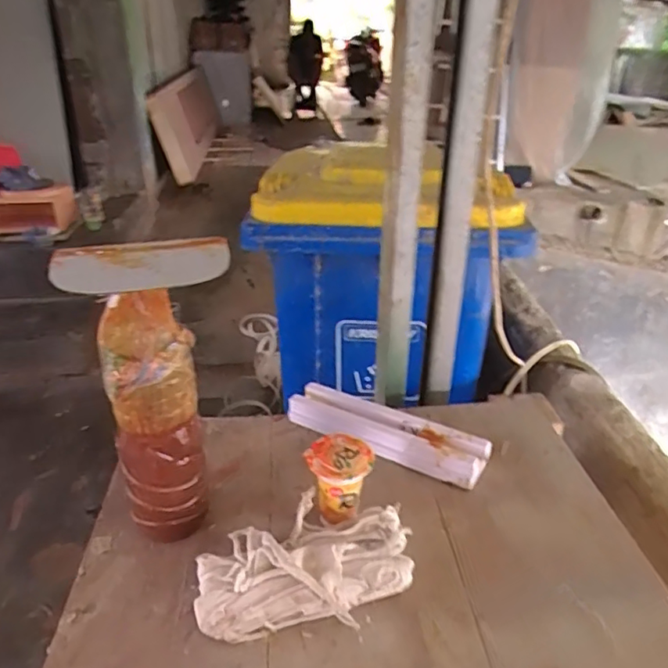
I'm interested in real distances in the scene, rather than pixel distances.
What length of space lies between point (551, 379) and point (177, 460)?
1.03 meters

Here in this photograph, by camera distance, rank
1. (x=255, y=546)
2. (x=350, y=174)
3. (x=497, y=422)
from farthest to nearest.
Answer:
1. (x=350, y=174)
2. (x=497, y=422)
3. (x=255, y=546)

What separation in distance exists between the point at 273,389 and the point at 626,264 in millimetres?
1585

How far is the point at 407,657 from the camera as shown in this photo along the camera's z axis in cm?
51.9

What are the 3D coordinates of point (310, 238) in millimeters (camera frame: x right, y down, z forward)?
(-47, -189, 1129)

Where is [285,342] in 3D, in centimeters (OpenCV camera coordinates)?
(-11.6, 1.9, 134.3)

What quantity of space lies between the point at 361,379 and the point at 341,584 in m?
0.80

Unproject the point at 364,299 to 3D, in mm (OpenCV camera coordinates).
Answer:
(67, -75, 1230)

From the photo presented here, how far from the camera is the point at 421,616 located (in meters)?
0.55

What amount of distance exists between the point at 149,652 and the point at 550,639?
0.37 metres

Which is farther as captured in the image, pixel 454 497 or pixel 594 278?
pixel 594 278

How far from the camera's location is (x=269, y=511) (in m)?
0.68

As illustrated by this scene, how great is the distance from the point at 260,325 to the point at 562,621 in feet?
7.50

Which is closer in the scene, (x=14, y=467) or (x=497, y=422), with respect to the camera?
(x=497, y=422)

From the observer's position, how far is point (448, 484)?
27.86 inches

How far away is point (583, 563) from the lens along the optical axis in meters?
0.61

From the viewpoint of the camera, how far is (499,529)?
0.65 m

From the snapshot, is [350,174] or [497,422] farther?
[350,174]

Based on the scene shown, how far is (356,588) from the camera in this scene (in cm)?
55.1

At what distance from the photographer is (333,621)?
0.54 m

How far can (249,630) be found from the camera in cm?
52.6

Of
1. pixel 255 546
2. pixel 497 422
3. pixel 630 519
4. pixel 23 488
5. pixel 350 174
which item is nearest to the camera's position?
pixel 255 546

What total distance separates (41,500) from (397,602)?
68.67 inches
